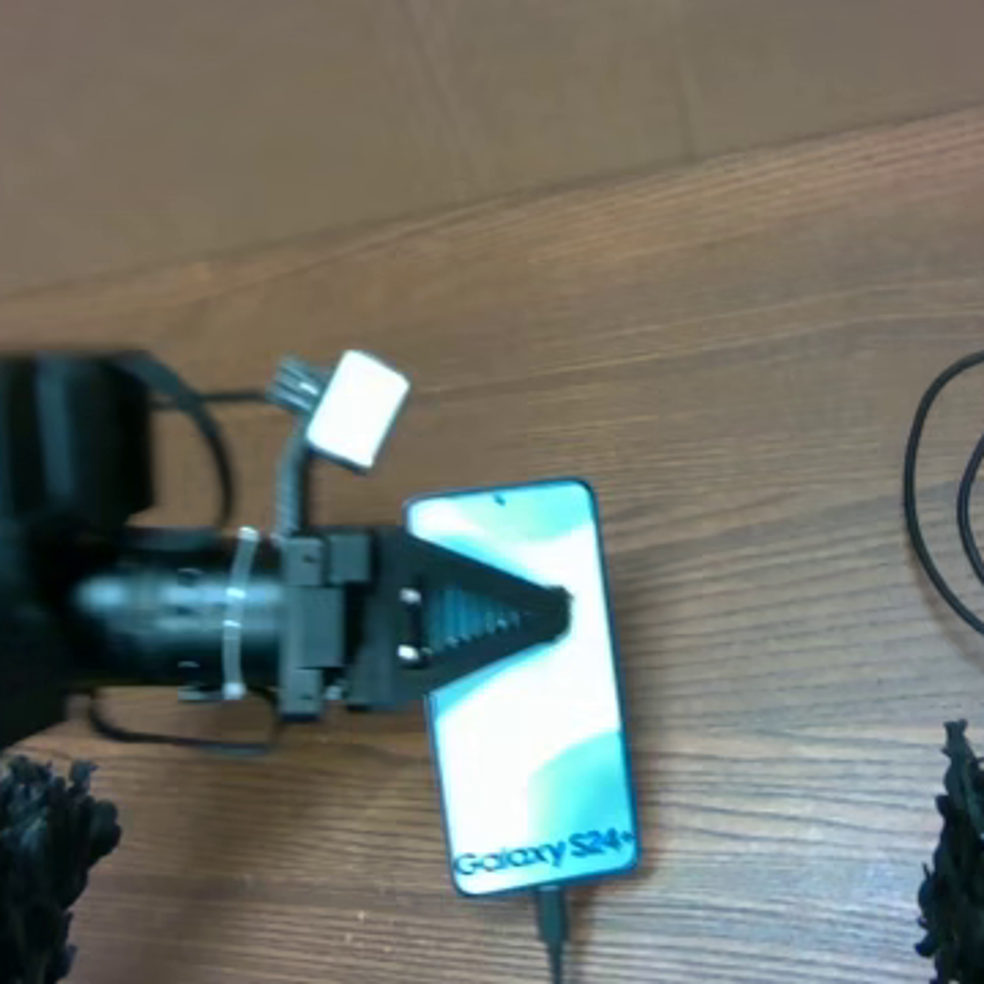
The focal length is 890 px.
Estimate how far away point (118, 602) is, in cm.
31.1
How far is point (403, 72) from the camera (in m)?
0.552
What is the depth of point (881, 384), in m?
0.462
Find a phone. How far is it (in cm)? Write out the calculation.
Pixel: (531, 750)
Edges: (498, 486), (546, 885)
Span in the image = √((546 − 498)² + (885 − 486)²) = 402 px
Physical span ≈ 15.7 cm
Distance from the camera = focal length × physical span / span in the image = 890 × 15.7 / 402 = 34.8 cm
